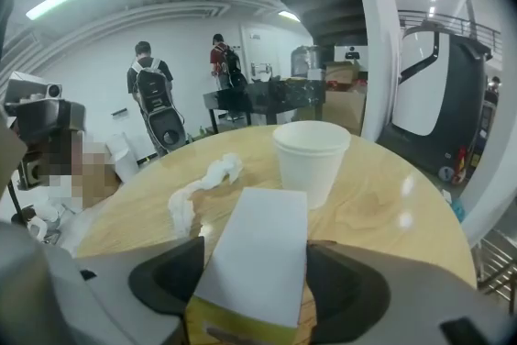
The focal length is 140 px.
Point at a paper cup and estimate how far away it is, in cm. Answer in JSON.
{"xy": [311, 159], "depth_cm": 10.7}
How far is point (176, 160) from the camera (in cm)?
30.8
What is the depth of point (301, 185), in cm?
12.9
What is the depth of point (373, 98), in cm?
67.9
